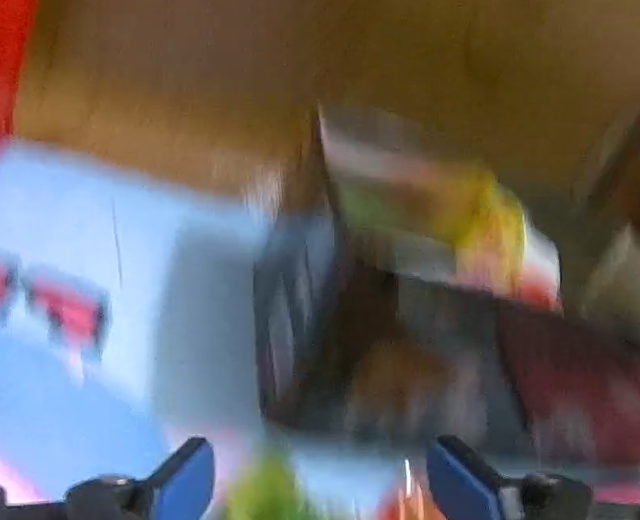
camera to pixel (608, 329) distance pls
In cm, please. 19.4
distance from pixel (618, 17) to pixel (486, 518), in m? 0.313
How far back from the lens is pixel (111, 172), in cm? 31.2
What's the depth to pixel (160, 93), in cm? 32.0
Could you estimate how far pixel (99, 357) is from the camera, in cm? 20.3
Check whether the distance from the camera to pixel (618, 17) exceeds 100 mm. yes
